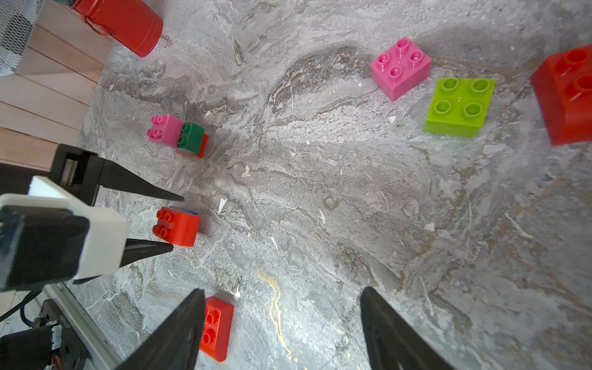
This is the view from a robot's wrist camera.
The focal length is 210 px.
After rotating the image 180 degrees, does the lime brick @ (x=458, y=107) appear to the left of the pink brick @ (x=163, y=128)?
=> yes
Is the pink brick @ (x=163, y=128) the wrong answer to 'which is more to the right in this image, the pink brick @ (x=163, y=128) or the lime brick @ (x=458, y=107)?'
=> yes
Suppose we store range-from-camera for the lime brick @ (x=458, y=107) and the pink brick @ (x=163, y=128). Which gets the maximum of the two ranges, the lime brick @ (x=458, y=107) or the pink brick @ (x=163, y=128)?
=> the pink brick
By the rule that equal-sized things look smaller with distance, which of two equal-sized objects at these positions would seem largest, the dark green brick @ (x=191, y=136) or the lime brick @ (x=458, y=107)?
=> the lime brick
